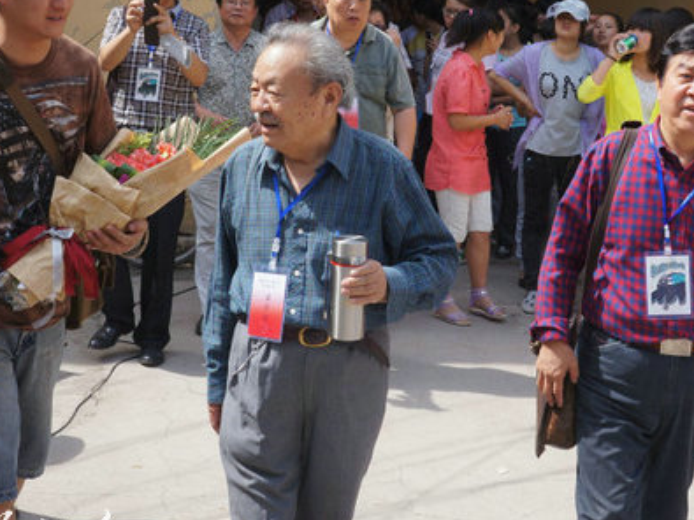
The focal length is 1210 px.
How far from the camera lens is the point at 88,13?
821cm

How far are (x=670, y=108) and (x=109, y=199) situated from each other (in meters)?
1.63

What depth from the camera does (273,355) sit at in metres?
3.17

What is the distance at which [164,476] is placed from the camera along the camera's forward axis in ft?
16.5

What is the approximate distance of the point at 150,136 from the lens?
3.90 m

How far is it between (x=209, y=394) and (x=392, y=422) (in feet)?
8.15

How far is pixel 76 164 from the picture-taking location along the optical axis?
3.54 meters

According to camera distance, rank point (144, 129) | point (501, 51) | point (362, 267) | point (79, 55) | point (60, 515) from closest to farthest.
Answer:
point (362, 267), point (79, 55), point (60, 515), point (144, 129), point (501, 51)

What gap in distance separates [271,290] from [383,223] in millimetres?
378

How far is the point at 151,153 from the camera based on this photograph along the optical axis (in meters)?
3.76

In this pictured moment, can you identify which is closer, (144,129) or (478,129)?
(144,129)

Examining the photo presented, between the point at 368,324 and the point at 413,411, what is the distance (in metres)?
2.84

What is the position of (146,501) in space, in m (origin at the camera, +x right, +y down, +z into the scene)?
(-0.78, 0.94, 4.77)

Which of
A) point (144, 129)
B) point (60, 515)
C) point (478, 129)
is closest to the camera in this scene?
point (60, 515)

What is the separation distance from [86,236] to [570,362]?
1.45 metres

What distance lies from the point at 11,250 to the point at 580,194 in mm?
1636

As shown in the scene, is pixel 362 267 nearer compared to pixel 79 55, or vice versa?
pixel 362 267

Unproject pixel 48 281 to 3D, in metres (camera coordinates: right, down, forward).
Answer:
(-0.83, 0.06, 3.41)

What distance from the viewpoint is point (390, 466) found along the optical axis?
5.24m

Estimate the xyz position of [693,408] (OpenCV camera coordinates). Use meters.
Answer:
(0.98, 0.42, 3.42)

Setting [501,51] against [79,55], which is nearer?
[79,55]

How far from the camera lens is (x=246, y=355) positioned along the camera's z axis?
3.23 meters

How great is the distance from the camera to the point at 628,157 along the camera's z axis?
348cm
